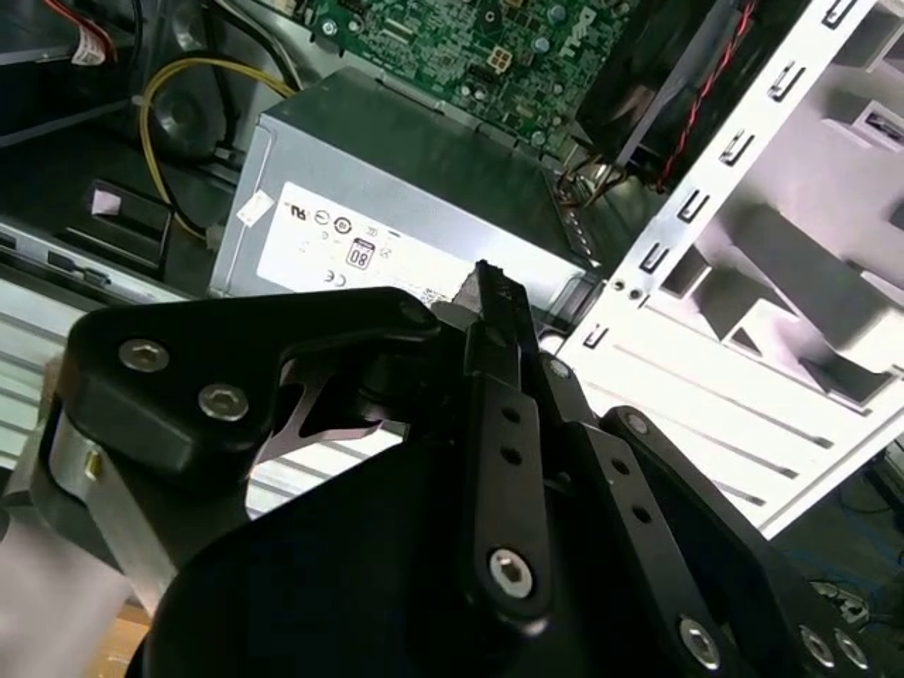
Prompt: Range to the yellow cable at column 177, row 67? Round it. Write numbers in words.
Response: Twenty-eight centimetres

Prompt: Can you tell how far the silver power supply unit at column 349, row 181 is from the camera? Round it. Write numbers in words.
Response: Twenty centimetres

